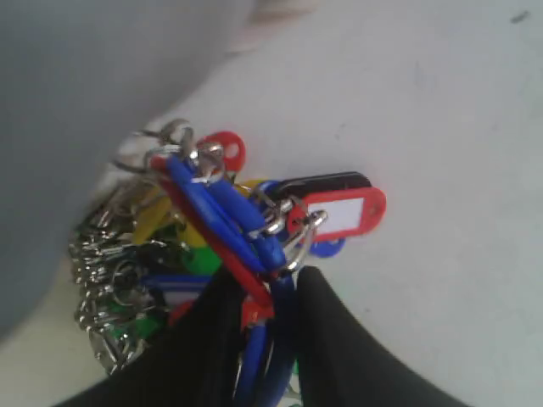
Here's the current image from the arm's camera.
The camera is separated from pixel (229, 373) by 9.6 centimetres.
Taking pixel (439, 51) as the reference, pixel (352, 283) is farther away by 2.7 centimetres.
The distance from the camera to pixel (235, 305) is 9.8 centimetres.
Looking through the camera, pixel (512, 314) is about 19.0 centimetres away.
In camera coordinates, pixel (274, 100) has a depth of 17.6 centimetres.
Seen from the camera, pixel (456, 283) lies at a depth of 18.8 centimetres.
Straight-line distance, pixel (235, 305) to pixel (439, 51): 13.0 centimetres.
